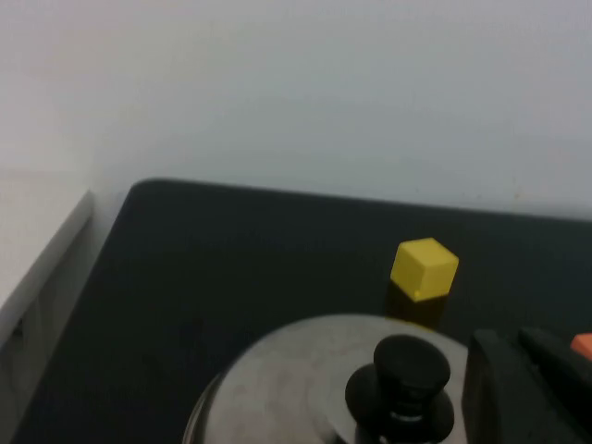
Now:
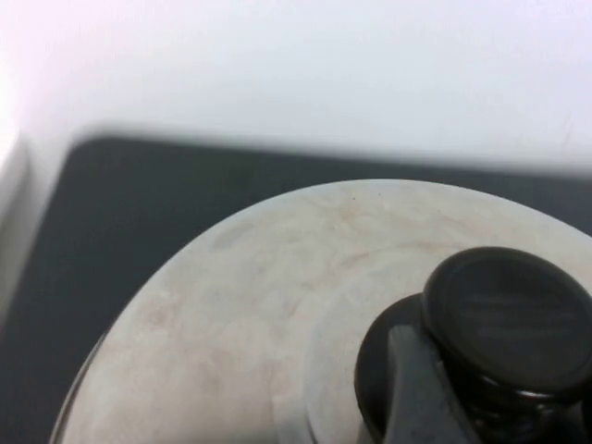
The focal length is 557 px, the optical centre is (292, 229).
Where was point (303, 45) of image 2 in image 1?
[309, 104]
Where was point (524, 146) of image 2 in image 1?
[490, 187]
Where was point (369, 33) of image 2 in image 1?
[359, 95]
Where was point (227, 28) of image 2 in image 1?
[251, 91]
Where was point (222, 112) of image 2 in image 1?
[245, 157]
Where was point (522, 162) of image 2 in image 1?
[490, 201]
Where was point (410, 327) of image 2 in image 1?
on the gripper
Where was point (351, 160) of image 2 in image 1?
[349, 197]
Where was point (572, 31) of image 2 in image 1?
[516, 93]
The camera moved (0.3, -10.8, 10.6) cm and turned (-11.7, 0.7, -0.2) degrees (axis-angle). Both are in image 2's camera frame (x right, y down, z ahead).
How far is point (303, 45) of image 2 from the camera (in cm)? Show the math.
In image 1: (309, 104)
Lens distortion: small
With the camera's turn undone = (309, 104) rotated by (11.7, -0.7, 0.2) degrees = (304, -23)
Shift in y = -23 - 45 = -68 px
Pixels from centre = -23 - 229 = -252 px
Depth = (focal length * move down - pixels from centre * move ahead) / shift = (557 * (-10.8) - (-252) * 10.6) / (-68) = (-6015.6 - (-2671.2)) / (-68) = -3344.4 / (-68) = 49.2 cm
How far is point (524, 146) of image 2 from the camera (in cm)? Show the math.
In image 1: (490, 187)
Lens distortion: small
With the camera's turn undone = (490, 187) rotated by (11.7, -0.7, 0.2) degrees = (490, 70)
Shift in y = 70 - 146 = -76 px
Pixels from centre = 70 - 229 = -159 px
Depth = (focal length * move down - pixels from centre * move ahead) / shift = (557 * (-10.8) - (-159) * 10.6) / (-76) = (-6015.6 - (-1685.4)) / (-76) = -4330.2 / (-76) = 57.0 cm
